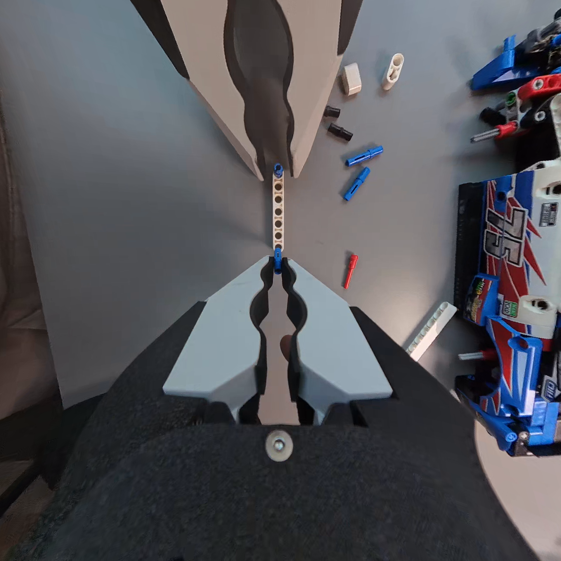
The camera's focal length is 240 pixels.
Query: Please determine how far apart pixel (152,25) and pixel (136,245) are. Give it in cm.
Result: 12.2 cm.
Query: Depth estimate for pixel (160,86), please. Give it in cm.
Result: 14.9 cm.
Query: Give the depth of pixel (51,385) relative to the camera. Give it in cm.
Result: 22.6 cm.
Query: Between pixel (152,25) and pixel (345,197), which is nearer the lens?
Result: Pixel (152,25).
Query: Pick the farther one: pixel (217,26) or pixel (415,36).
Result: Pixel (415,36).
Query: need distance pixel (217,26) to pixel (345,197)
Give it in cm.
Result: 10.7 cm.
Query: Camera distance of pixel (136,245)? Give it in cm.
Result: 17.1 cm.
